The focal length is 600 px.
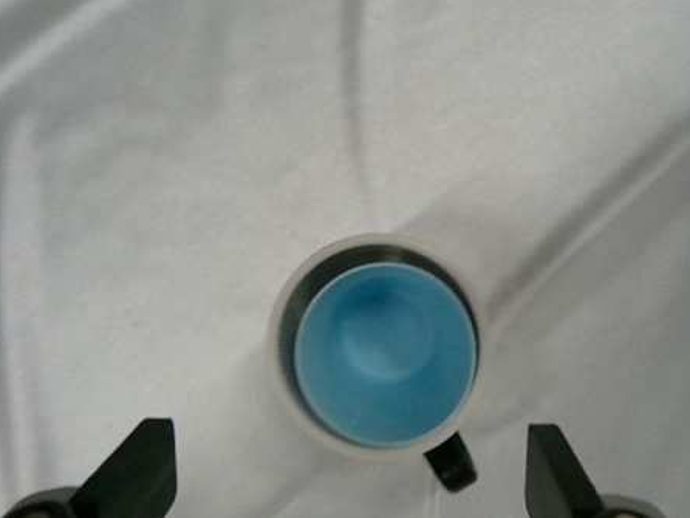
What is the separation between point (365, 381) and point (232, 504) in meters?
0.133

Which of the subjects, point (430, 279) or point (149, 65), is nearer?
point (430, 279)

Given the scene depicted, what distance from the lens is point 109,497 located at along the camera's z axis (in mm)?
123

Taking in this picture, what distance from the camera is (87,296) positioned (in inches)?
14.07

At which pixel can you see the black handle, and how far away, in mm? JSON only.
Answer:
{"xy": [450, 467], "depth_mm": 266}

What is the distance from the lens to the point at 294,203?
346 millimetres

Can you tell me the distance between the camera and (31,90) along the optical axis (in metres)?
0.364

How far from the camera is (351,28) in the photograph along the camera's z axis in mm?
345

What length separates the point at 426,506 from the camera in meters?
0.334

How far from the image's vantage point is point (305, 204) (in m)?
0.346

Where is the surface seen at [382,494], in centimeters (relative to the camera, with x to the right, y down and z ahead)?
(2.1, 13.0, 33.7)

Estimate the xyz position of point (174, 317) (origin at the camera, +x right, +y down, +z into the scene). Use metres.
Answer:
(-0.097, 0.033, 0.352)

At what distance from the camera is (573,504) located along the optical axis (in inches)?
4.51

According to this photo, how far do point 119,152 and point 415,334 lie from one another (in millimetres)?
209

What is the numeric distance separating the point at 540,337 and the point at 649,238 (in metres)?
0.083

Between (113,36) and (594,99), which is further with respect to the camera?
(113,36)

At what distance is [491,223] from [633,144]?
0.306 feet

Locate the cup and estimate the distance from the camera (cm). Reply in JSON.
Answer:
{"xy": [385, 359], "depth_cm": 27.2}
